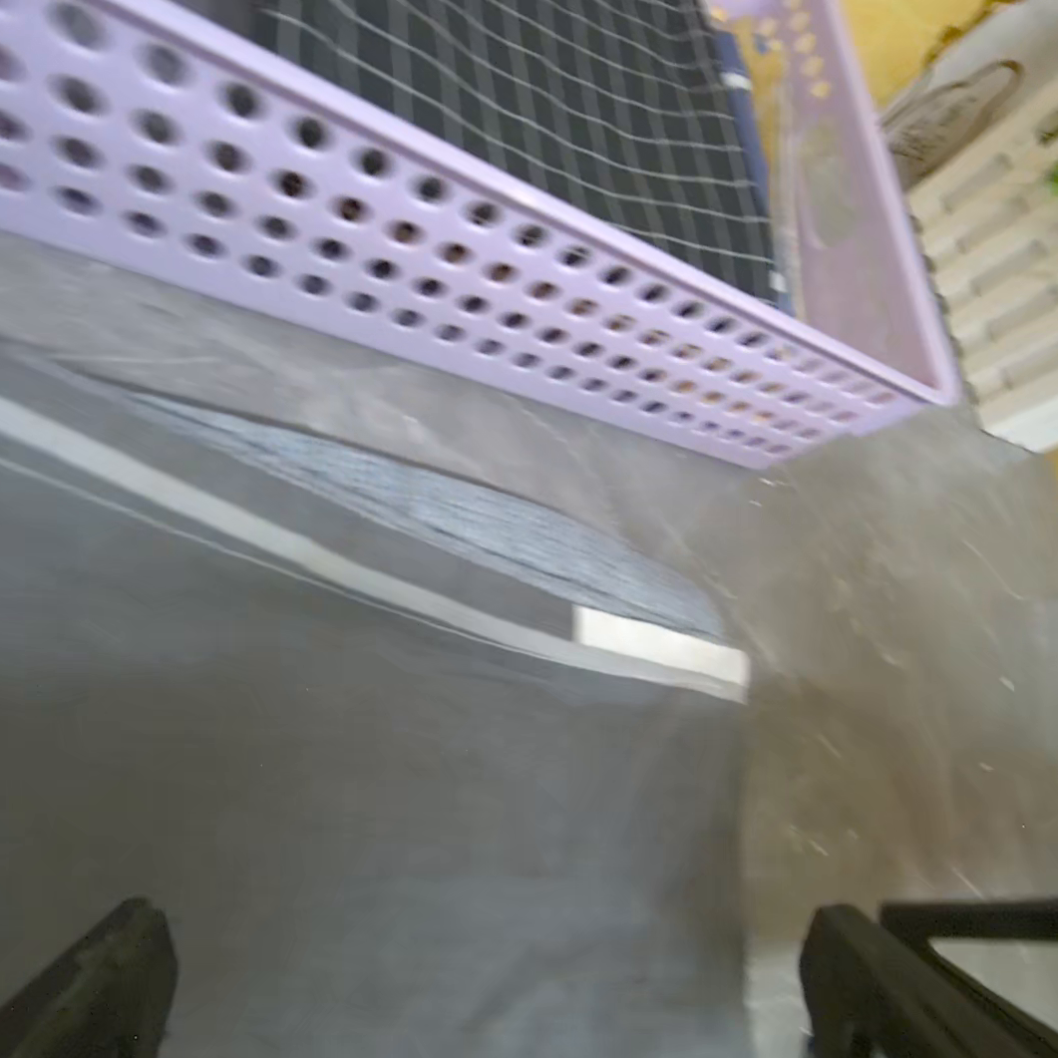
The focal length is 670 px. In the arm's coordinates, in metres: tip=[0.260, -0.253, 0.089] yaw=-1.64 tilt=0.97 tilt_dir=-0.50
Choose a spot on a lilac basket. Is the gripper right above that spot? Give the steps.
Lilac basket: at (123, 134)
Going straight down, the gripper lands at: (308, 903)
Gap right in the picture ≈ -0.067 m
Gap up in the picture ≈ 0.147 m
Picture right, in the arm's axes = (cos(yaw), sin(yaw)) = (cos(-1.64), sin(-1.64)) = (-0.069, -0.998)
Picture up, in the arm's axes = (-sin(yaw), cos(yaw)) = (0.998, -0.069)
Move = gap right × picture right + gap up × picture up = -0.067 × (-0.069, -0.998) + 0.147 × (0.998, -0.069) = (0.151, 0.057) m
Target = tip + move = (0.260, -0.253) + (0.151, 0.057) = (0.411, -0.196) m
Length of the move = √(0.151² + 0.057²) = 0.161 m
Lined up (within 0.02 m)? 0.161 ≥ 0.02, so no
